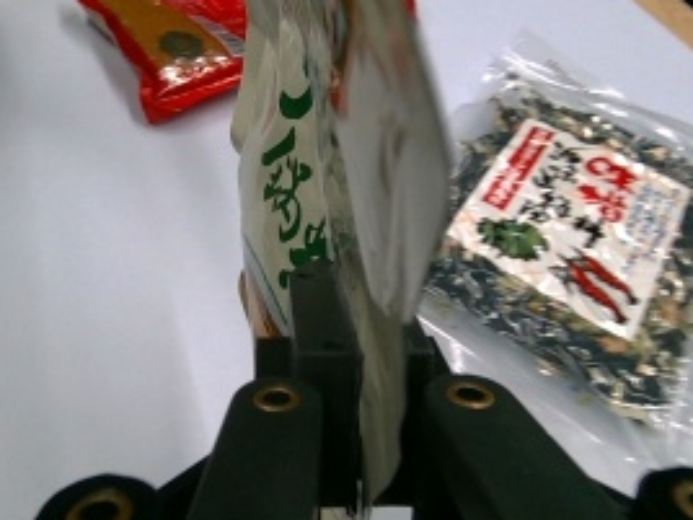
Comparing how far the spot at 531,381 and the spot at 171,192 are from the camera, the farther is the spot at 171,192.
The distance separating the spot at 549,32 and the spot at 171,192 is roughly three hundred eleven millimetres.
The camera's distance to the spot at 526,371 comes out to two hundred sixty-one millimetres.
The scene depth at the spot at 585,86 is three hundred ninety-two millimetres.
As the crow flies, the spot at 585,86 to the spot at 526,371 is two hundred twenty-four millimetres.
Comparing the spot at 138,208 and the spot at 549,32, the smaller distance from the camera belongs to the spot at 138,208.
